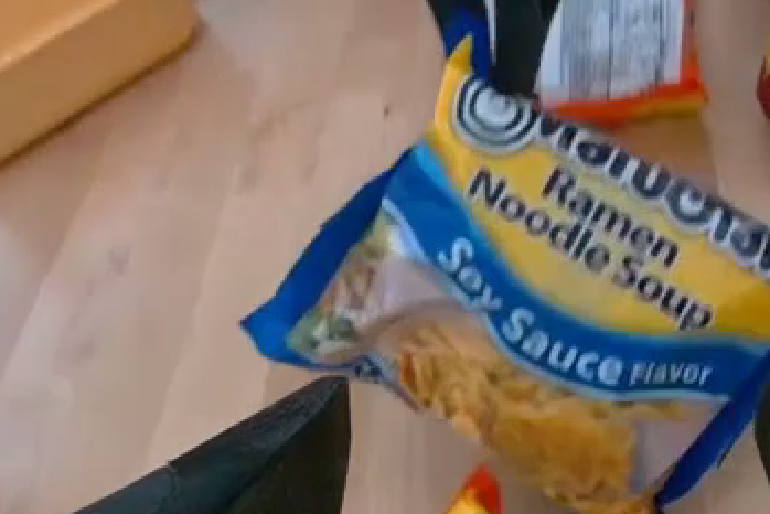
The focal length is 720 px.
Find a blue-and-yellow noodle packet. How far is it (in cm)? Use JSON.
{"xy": [535, 283], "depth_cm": 17.7}
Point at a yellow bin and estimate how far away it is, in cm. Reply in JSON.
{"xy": [9, 18], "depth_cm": 47.2}
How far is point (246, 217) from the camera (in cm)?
34.6
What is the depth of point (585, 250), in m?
0.176
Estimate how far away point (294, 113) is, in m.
0.383
